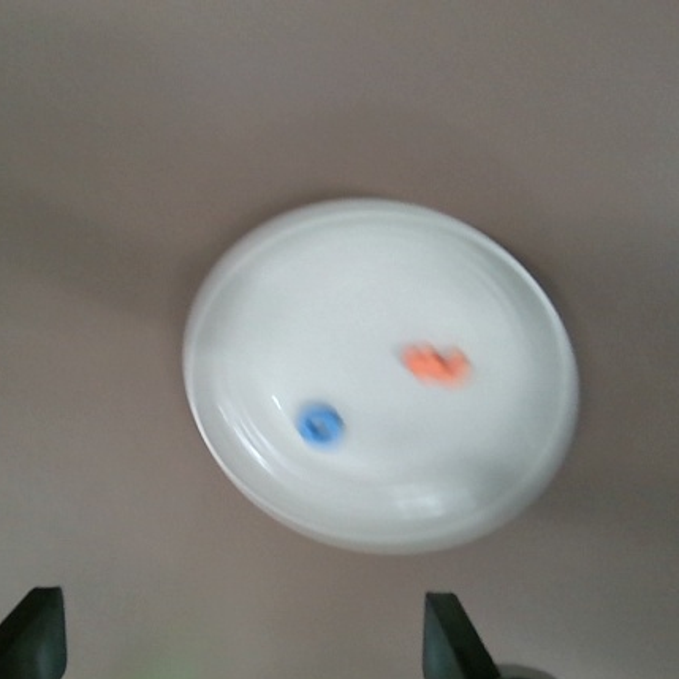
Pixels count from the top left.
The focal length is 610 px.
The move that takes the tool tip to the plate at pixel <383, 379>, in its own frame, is 0.06 m to the right, 0.04 m up and 0.18 m forward.
